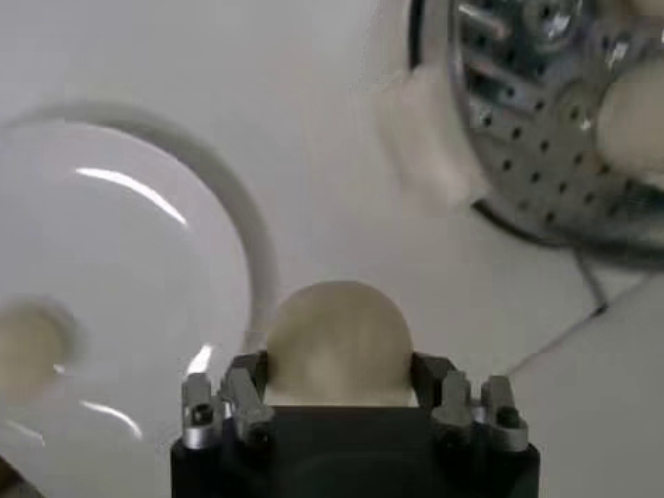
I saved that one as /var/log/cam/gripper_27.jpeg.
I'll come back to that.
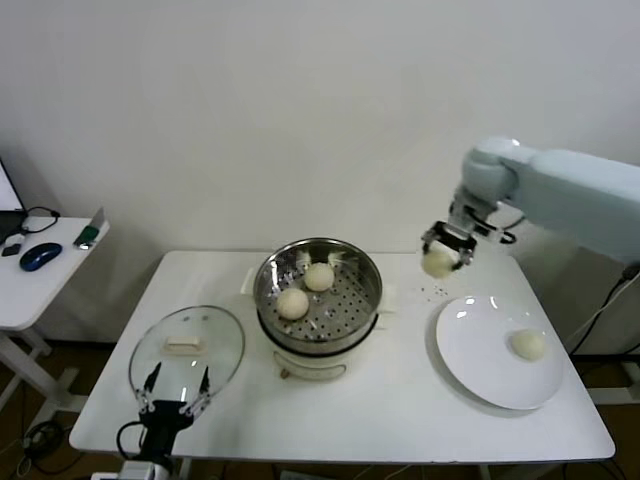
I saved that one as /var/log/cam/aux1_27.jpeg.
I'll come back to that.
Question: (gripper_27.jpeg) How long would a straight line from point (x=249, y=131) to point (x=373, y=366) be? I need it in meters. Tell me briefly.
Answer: Just about 0.304 m.

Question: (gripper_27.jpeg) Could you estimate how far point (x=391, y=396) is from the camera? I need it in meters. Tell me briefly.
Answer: About 0.217 m.

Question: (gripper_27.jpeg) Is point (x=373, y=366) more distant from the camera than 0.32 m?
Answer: no

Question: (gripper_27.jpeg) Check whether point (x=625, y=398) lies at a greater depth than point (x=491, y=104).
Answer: yes

